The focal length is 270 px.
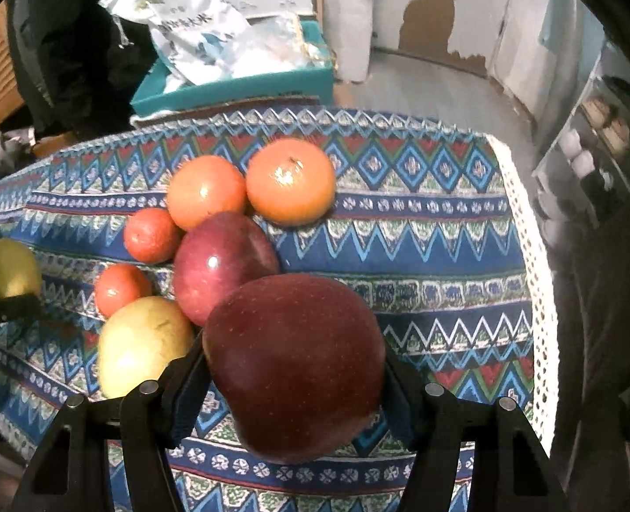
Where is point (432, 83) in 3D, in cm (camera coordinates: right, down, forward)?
(57.1, -81.4, 100.5)

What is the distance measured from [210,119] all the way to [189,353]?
0.246 m

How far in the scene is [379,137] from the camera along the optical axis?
9.39 inches

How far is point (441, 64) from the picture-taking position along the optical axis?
1.138 meters

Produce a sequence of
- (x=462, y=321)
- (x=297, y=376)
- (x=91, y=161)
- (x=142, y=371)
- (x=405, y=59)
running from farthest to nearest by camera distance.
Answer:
(x=405, y=59), (x=91, y=161), (x=462, y=321), (x=142, y=371), (x=297, y=376)

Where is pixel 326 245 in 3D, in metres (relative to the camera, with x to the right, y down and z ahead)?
(0.009, -0.008, 0.211)

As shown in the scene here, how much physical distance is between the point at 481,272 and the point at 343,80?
3.451 ft

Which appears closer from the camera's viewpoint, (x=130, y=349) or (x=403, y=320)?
(x=130, y=349)

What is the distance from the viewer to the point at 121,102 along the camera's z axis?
507 mm

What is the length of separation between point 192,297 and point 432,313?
0.157 m

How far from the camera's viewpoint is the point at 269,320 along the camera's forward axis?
0.075 meters

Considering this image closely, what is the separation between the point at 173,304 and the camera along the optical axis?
15.1 cm

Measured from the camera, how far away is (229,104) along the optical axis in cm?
38.1

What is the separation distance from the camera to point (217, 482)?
0.399 feet

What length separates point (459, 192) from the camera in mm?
218

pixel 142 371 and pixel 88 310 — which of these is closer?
pixel 142 371

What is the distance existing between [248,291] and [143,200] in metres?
0.214

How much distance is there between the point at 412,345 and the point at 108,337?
0.195 metres

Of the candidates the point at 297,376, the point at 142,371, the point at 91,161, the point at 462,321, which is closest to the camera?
the point at 297,376

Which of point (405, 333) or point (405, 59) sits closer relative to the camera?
point (405, 333)

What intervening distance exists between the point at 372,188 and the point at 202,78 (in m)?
0.393

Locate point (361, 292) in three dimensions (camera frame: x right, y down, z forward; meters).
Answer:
(0.034, 0.026, 0.192)

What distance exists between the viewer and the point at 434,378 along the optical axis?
0.159m
